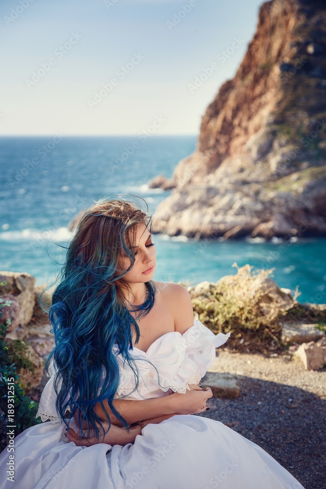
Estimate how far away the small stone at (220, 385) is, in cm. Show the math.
Endpoints: (201, 384), (240, 388)
True size ~ 36.1 cm
Size in pixels = sqrt((240 - 201)**2 + (388 - 384)**2) = 39 px
Focal length ~ 400 px
Depth = focal length * true size / size in pixels = 400 * 36.1 / 39 = 370.3 cm
